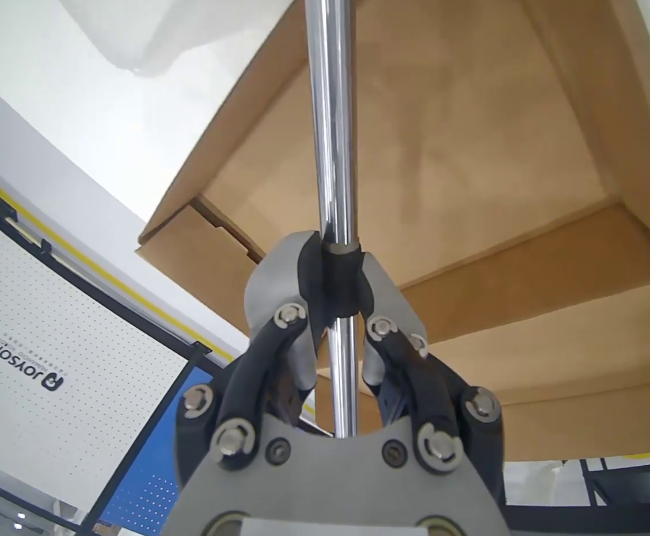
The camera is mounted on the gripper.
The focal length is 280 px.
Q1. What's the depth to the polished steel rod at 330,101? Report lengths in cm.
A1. 9.7 centimetres.

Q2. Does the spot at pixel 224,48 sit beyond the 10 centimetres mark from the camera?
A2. Yes.

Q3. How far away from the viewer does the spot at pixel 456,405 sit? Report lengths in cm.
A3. 7.5 centimetres.

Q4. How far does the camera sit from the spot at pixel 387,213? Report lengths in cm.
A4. 21.3 centimetres.

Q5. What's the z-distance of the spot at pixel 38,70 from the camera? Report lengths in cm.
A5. 21.7 centimetres.

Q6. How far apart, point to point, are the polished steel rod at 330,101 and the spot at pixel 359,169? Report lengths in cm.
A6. 10.2 centimetres.

